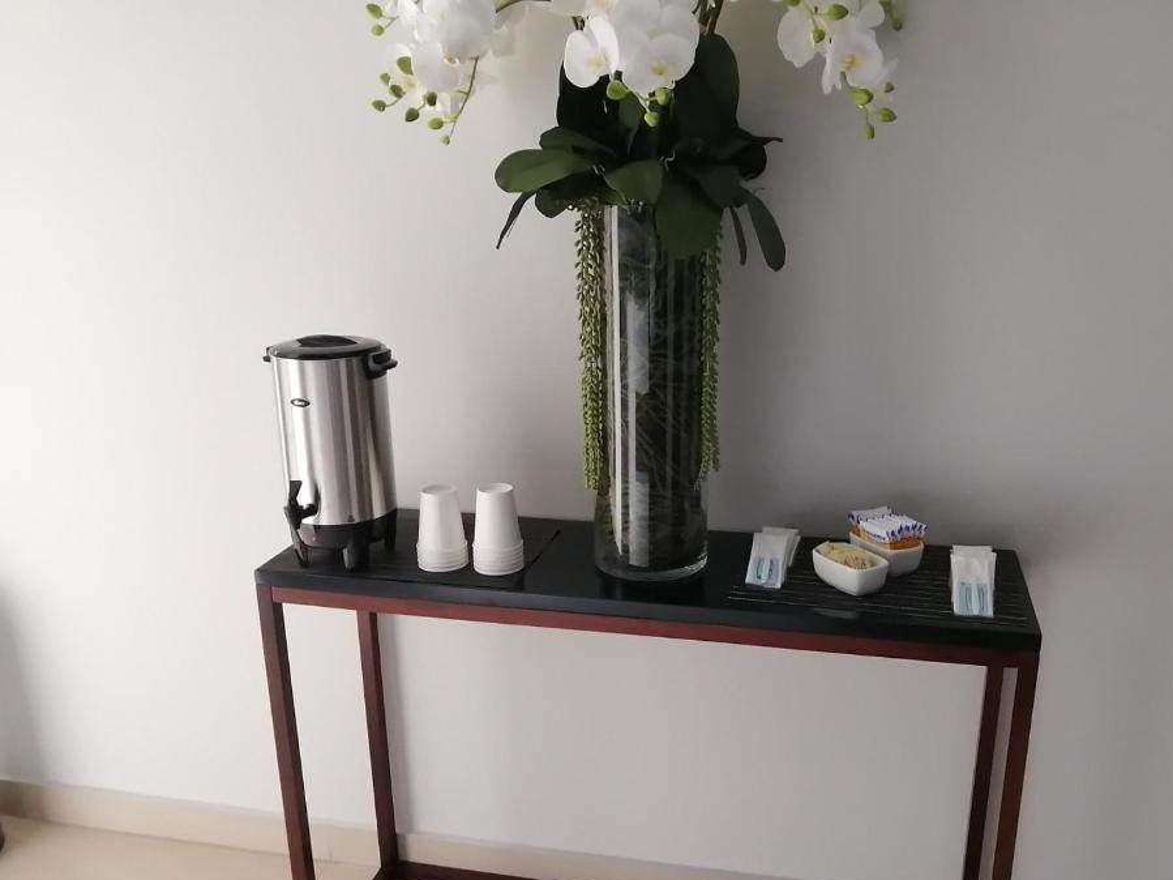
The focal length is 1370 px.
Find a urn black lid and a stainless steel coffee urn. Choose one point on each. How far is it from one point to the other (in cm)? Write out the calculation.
Urn black lid: at (324, 347), depth ≈ 209.1 cm
Stainless steel coffee urn: at (334, 444), depth ≈ 209.1 cm
Gap in the image plane ≈ 14.8 cm
Depth gap = 209.1 − 209.1 = 0.0 cm
Total distance = √(gap in the image plane² + depth gap²) = √(14.8² + 0.0²) = 14.8 cm
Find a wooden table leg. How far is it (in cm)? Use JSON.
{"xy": [292, 784], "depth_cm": 229.2}
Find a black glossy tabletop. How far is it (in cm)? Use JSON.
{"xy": [688, 599], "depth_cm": 201.6}
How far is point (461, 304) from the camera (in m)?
2.313
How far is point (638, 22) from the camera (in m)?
1.756
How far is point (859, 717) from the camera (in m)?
2.421
